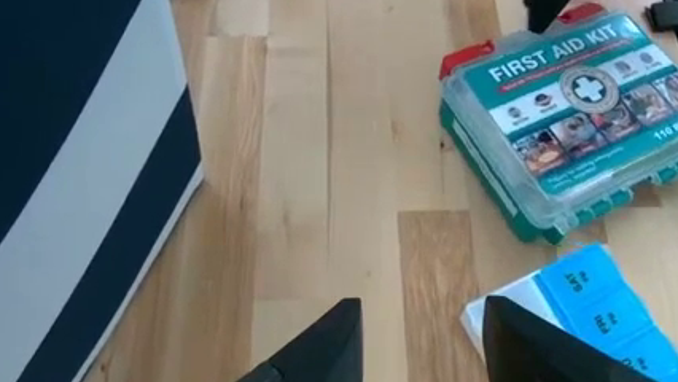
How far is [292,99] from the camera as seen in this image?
1.223ft

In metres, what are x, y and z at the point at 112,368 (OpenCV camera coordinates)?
(-0.124, 0.098, 0.286)

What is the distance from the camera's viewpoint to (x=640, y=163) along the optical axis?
0.29 meters

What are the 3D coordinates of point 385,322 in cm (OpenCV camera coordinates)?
(2.8, 7.6, 29.4)

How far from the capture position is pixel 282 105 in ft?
1.21

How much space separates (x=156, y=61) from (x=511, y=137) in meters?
0.19

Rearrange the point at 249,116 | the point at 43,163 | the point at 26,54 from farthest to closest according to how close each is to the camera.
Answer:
the point at 249,116 > the point at 43,163 > the point at 26,54

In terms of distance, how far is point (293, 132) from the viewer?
14.14 inches

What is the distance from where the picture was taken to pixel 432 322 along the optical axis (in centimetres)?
29.3

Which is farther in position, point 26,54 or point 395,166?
point 395,166

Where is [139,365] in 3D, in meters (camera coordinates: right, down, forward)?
(-0.110, 0.096, 0.287)

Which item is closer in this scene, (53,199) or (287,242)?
(53,199)

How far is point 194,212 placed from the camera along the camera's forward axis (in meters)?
0.33

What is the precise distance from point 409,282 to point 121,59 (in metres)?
0.19

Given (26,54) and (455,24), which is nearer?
(26,54)

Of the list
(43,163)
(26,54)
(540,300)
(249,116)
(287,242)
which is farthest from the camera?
(249,116)

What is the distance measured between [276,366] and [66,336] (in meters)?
0.21

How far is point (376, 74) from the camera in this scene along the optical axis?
383 millimetres

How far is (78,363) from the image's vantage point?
266 millimetres

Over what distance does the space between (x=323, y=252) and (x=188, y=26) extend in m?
0.21

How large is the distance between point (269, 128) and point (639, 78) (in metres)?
0.24

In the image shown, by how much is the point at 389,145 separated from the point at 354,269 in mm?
92

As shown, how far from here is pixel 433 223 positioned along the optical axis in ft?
1.06
